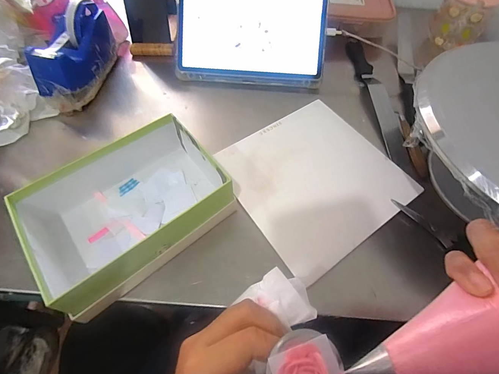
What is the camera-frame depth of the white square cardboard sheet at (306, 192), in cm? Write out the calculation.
Edges: (263, 127), (360, 244)
Actual size across the line of sight ≈ 21.3 cm
Size in pixels = √((360 − 263)² + (244 − 127)²) = 152 px
Focal length ≈ 290 px
Depth = focal length × actual size ÷ size in pixels = 290 × 21.3 ÷ 152 = 40.6 cm
